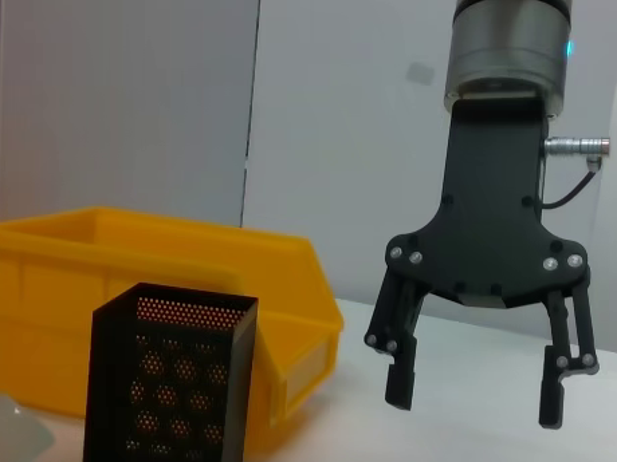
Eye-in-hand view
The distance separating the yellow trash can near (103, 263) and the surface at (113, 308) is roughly 82 millimeters.
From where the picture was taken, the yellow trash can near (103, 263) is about 509 millimeters away.
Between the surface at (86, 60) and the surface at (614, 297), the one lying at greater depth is the surface at (614, 297).
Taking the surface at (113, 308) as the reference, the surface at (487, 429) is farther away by 162 millimeters.
